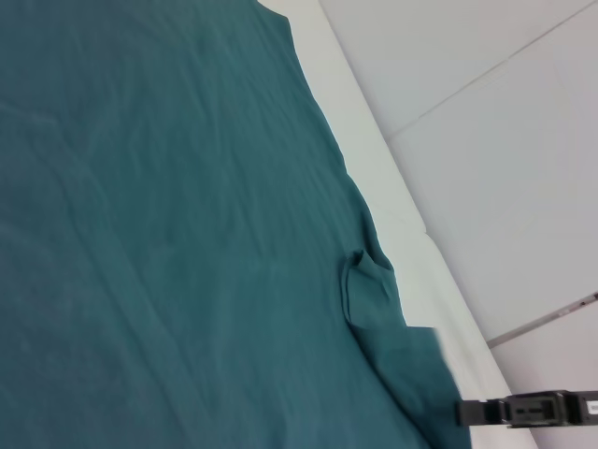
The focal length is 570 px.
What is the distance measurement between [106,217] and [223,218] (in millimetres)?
107

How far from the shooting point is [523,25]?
867mm

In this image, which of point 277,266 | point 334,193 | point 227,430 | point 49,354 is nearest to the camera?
point 49,354

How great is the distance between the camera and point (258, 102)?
55.2 cm

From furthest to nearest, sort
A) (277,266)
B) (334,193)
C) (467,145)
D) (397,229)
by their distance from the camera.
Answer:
(467,145), (397,229), (334,193), (277,266)

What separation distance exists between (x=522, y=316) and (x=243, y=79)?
52.8cm

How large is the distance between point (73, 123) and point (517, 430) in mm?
650

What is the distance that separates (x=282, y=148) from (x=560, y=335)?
1.622ft

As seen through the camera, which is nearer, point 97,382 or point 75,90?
point 97,382

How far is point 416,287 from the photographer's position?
2.238 feet

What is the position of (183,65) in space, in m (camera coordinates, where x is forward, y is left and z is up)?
(0.456, 0.087, 0.130)

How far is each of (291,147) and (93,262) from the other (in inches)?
12.75

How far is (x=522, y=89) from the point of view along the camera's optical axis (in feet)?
2.809

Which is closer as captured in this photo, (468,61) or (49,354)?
(49,354)

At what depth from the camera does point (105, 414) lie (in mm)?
227

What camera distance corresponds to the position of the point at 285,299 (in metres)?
0.395

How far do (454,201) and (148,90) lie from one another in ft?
2.024

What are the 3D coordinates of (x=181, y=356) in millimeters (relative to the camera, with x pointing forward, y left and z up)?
(279, 54, -63)

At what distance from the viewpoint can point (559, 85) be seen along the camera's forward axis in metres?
0.826

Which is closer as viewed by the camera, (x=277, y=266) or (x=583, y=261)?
(x=277, y=266)

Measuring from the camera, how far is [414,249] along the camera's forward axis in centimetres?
76.7

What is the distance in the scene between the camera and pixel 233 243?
37.5cm

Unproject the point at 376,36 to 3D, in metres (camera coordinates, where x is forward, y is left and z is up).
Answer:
(1.017, -0.148, 0.341)
